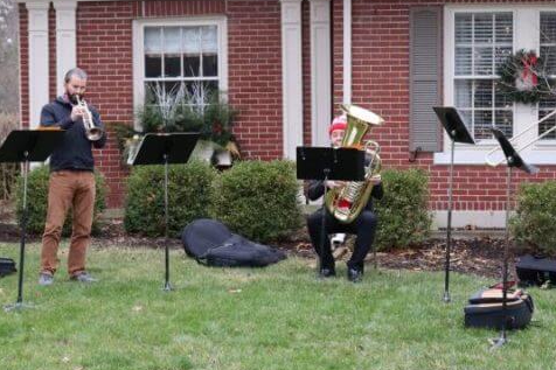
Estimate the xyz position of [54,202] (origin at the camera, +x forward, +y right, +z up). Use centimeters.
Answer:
(910, -194, -15)

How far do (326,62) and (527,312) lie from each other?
21.1 feet

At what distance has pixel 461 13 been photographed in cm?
1235

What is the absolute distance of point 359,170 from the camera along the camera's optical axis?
888cm

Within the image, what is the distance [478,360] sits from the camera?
21.5 ft

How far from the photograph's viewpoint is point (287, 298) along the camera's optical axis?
859 cm

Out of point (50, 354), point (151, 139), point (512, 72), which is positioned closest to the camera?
point (50, 354)

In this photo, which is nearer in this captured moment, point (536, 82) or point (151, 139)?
point (151, 139)

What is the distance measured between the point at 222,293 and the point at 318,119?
494 cm

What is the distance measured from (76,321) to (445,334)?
2694 mm

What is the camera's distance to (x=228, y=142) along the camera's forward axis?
44.2 feet

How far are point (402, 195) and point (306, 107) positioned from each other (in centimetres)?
289

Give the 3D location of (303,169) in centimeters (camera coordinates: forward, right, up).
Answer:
(900, 22, 13)

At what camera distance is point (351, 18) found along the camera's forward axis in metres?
12.3

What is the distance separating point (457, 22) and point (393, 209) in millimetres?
2721

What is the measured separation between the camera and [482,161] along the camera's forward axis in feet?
40.4

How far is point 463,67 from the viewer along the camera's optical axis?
12373 mm

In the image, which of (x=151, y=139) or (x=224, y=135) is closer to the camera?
(x=151, y=139)

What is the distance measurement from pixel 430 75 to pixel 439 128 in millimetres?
642

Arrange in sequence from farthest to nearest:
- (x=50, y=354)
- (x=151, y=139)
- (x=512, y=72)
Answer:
1. (x=512, y=72)
2. (x=151, y=139)
3. (x=50, y=354)

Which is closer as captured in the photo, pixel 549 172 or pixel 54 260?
pixel 54 260

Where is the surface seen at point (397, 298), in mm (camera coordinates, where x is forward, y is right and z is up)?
(8521, 976, -923)

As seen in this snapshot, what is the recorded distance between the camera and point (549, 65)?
40.3 feet
